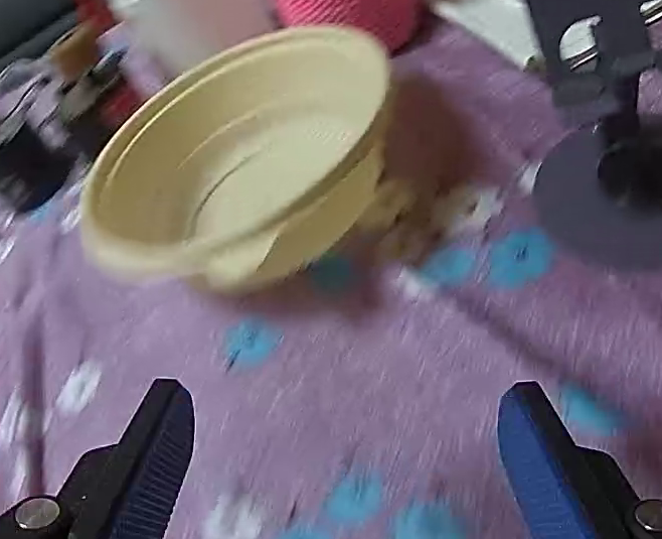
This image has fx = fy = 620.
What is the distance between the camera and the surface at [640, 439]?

6.3 inches

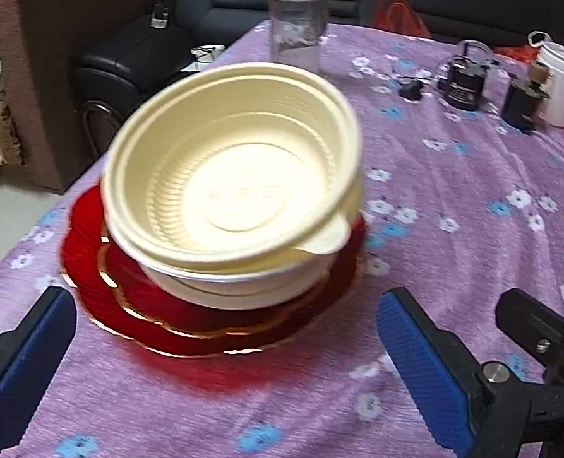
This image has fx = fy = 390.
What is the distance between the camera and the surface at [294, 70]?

9.1 inches

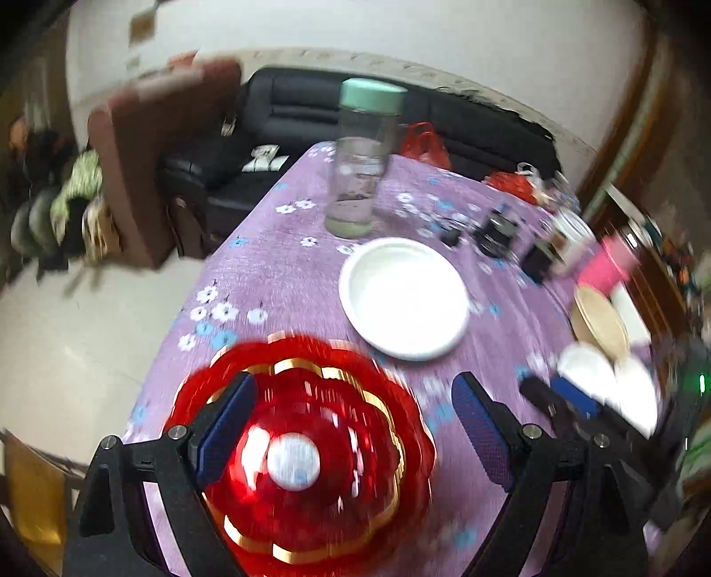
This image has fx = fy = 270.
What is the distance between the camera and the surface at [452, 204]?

18.8 inches

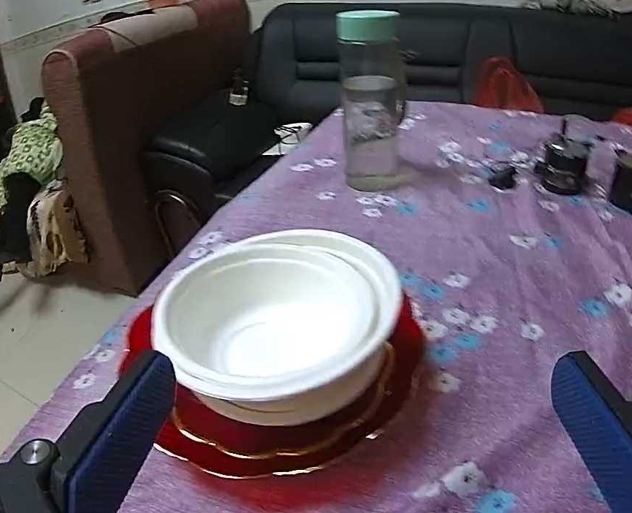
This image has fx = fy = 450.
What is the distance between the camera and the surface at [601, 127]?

24.8 inches

